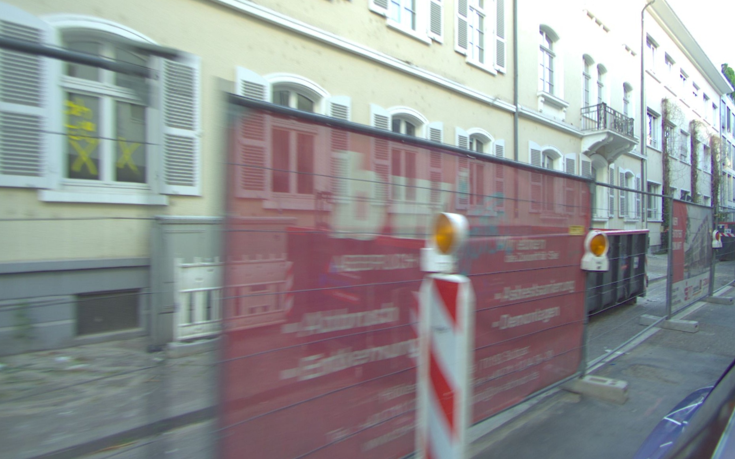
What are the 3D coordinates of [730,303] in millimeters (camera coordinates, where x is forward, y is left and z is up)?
(7875, -7168, -1409)

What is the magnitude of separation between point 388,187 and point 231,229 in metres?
0.88

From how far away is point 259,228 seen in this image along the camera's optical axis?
5.11ft

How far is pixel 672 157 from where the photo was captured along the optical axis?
22904 mm

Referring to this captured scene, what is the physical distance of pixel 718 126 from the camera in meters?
32.9

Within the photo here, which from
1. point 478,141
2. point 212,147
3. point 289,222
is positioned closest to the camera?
point 289,222

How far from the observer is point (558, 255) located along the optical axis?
333 centimetres

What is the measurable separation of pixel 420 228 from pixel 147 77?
55.1 inches

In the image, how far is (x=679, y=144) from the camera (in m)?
25.1

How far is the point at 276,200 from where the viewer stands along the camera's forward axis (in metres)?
1.61

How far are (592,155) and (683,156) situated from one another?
15.5 meters

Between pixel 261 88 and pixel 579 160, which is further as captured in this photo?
pixel 579 160

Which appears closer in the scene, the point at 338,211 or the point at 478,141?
the point at 338,211

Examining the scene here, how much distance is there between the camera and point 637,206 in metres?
19.1

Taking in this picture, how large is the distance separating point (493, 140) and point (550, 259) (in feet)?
27.7

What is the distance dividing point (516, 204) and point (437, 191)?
0.97 metres

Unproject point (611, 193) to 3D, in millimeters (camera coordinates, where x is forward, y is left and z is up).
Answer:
(16569, -10240, 1476)

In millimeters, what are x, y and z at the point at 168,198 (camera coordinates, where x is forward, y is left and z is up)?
(1421, 729, 111)

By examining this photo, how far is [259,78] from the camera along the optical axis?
1.41 m

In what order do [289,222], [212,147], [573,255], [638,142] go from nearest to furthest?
1. [289,222]
2. [573,255]
3. [212,147]
4. [638,142]

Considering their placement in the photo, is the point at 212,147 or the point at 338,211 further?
the point at 212,147

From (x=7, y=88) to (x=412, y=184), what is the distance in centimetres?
509

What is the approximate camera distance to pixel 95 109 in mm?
5182
